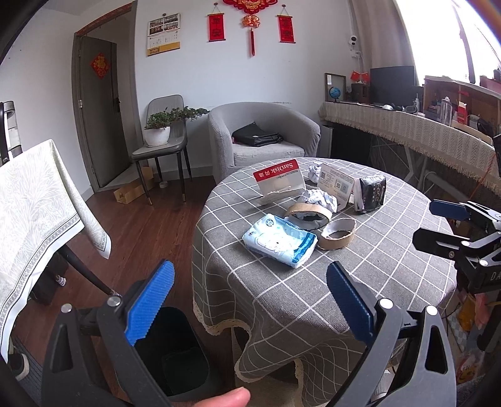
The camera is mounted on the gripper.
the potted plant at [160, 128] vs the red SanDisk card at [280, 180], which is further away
potted plant
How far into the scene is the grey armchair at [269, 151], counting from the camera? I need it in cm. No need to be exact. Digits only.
116
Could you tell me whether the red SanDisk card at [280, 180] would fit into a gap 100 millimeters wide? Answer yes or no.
yes
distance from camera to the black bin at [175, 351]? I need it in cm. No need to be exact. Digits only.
48
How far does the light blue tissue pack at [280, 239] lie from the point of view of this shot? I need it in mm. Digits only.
215
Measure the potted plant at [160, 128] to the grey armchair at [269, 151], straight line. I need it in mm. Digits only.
810
